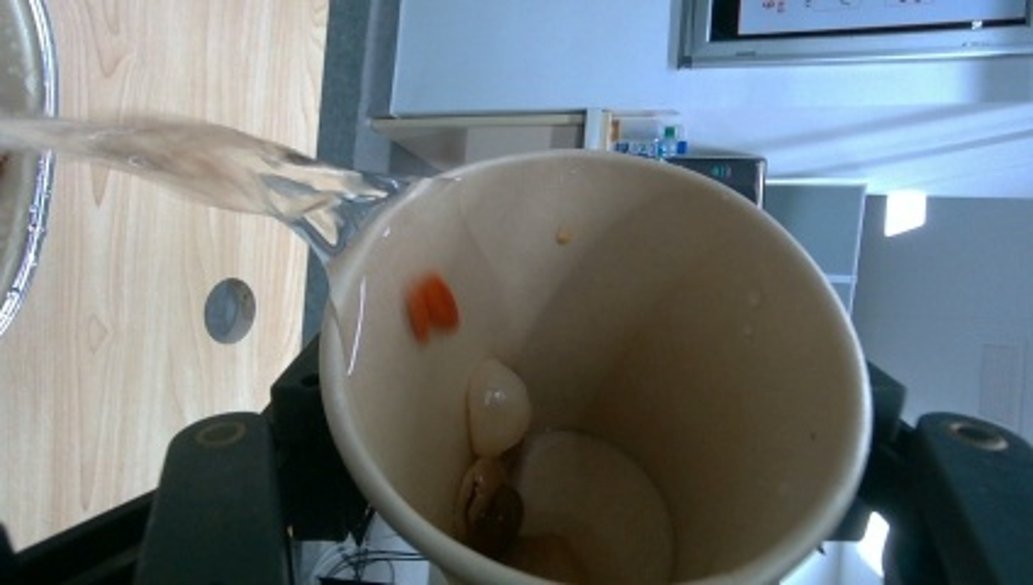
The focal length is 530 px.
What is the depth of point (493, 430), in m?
0.116
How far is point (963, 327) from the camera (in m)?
1.969
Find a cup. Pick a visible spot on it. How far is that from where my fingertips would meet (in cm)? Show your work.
Where the fingertips would meet: pixel (557, 323), depth ≈ 11.2 cm
Cup: pixel (610, 366), depth ≈ 12.9 cm
Ahead = object depth - fingertip depth = 12.9 - 11.2 = 1.7 cm
Right of the fingertips ≈ 1.4 cm
Down from the fingertips ≈ 1.2 cm
Distance = sqrt(ahead^2 + right^2 + down^2) = sqrt(1.7^2 + 1.4^2 + 1.2^2) = 2.5 cm
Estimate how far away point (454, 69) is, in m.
1.550
